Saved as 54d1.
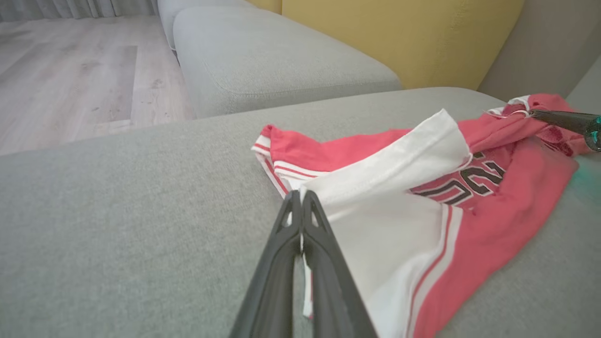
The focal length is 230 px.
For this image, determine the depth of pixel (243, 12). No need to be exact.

Approximately 0.97 metres.

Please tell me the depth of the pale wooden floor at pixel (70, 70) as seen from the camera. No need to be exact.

Approximately 1.27 metres.

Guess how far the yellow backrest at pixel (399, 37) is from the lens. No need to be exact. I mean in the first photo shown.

Roughly 0.69 metres from the viewpoint.

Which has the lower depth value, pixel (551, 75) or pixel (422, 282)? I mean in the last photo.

Should be pixel (422, 282).

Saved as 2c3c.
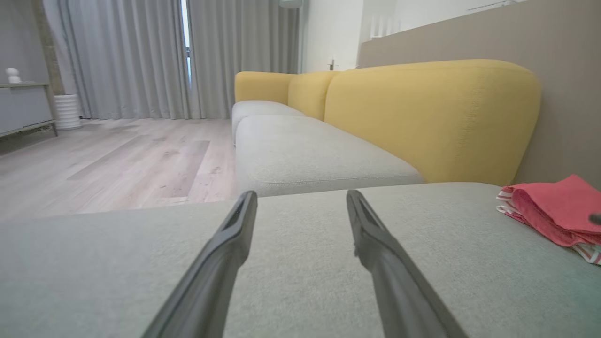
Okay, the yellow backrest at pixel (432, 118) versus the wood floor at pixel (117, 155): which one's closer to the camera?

It's the yellow backrest.

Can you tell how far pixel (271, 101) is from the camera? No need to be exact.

Around 2.43 metres.

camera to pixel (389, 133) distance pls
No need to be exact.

0.92 metres or so.

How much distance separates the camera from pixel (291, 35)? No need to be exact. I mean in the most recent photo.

3.24 metres from the camera.

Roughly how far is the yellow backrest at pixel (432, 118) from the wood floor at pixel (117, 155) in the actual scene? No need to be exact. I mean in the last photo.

2.02 metres

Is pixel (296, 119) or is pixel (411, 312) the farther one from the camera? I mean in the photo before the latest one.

Pixel (296, 119) sits farther back.

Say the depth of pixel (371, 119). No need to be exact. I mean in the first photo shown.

The depth is 0.33 metres.

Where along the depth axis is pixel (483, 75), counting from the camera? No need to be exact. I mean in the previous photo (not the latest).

Pixel (483, 75) sits about 0.73 metres away.

